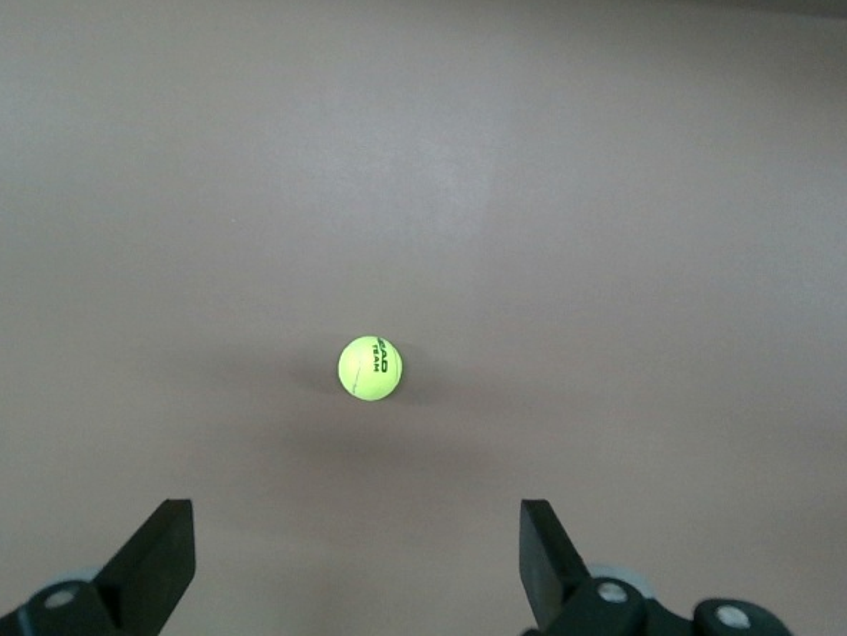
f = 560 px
Question: How far to go forward till I'm level with the yellow-green tennis ball? No need to be exact.
Answer: 39 cm

